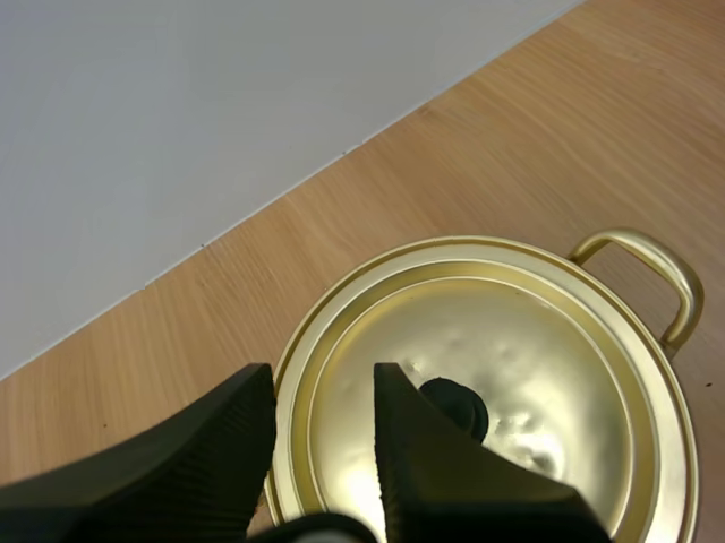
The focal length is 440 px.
Input: What depth would a depth sensor at the camera report for pixel (x=697, y=315)? No need to be exact.
Output: 16 centimeters
Input: Tell which is farther away: pixel (x=523, y=403) or pixel (x=363, y=291).
Output: Pixel (x=363, y=291)
Input: closer one? pixel (x=488, y=348) / pixel (x=235, y=424)
Output: Pixel (x=235, y=424)
Input: What's the distance to pixel (x=460, y=59) from the camera position? No need to be exact.
Output: 34 centimeters
Input: distance camera pixel (x=305, y=397)
No need to be exact.
Output: 21 centimeters
